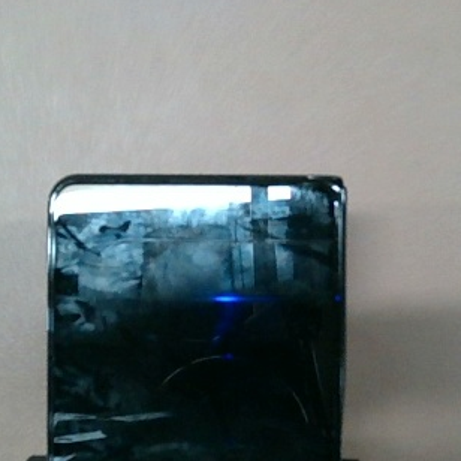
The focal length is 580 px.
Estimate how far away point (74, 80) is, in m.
0.186
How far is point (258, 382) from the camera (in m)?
0.142
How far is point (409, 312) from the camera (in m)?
0.192
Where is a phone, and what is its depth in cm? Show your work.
Pixel: (195, 288)
Endpoints: (48, 401), (342, 401)
Size in the image = 342 − 48 = 294 px
Real size ≈ 7.2 cm
Distance from the camera = focal length × real size / size in the image = 580 × 7.2 / 294 = 14.2 cm
